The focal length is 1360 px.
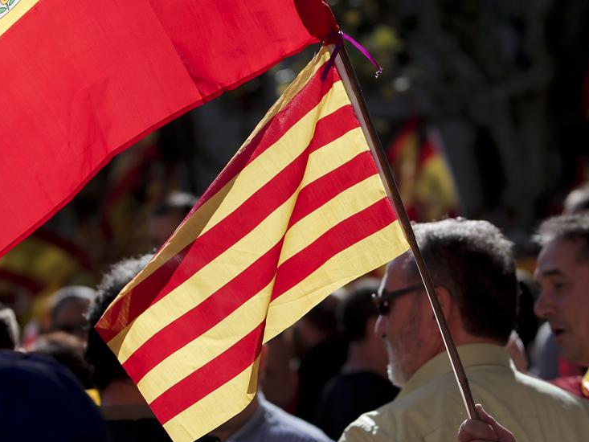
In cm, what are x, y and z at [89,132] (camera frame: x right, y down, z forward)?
(-50, -22, 337)

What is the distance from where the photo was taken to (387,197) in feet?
11.1

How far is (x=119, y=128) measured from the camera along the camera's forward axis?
335cm

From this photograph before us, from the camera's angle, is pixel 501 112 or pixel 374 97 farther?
pixel 374 97

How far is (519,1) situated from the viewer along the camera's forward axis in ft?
74.6

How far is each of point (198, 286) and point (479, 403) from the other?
945mm

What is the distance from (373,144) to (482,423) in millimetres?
701

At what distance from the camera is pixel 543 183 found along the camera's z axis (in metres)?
23.5

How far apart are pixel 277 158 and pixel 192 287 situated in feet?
1.26

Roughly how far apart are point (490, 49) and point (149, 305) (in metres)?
19.7

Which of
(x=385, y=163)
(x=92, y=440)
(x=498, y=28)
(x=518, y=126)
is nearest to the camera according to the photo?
(x=92, y=440)

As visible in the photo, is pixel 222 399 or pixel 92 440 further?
pixel 222 399

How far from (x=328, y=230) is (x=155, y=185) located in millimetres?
14628

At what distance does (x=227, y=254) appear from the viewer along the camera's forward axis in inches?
135

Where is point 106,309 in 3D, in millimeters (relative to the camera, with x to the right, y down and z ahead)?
(-481, 228, 3540)

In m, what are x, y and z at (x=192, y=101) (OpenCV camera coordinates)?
(-0.25, -0.29, 3.33)

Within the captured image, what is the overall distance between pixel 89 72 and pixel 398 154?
41.2ft

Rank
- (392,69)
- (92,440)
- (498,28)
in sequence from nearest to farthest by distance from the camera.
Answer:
(92,440)
(392,69)
(498,28)

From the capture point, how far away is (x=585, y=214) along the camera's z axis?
4.98 m

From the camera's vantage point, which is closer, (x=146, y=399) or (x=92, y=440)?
(x=92, y=440)

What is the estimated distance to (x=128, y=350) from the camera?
3.39 m

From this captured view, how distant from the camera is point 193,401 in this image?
338 cm

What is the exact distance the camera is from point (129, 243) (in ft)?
48.2
